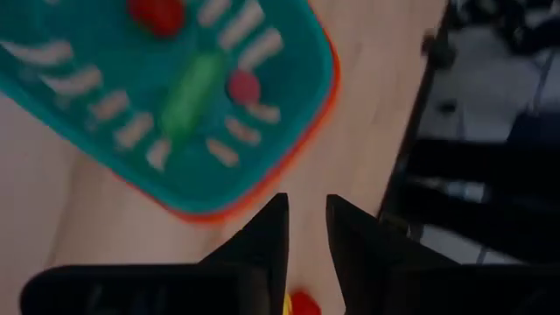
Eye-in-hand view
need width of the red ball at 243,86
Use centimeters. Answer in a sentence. It measures about 3.1 centimeters.
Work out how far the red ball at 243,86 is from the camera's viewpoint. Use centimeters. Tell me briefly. Estimated at 27.1 centimeters.
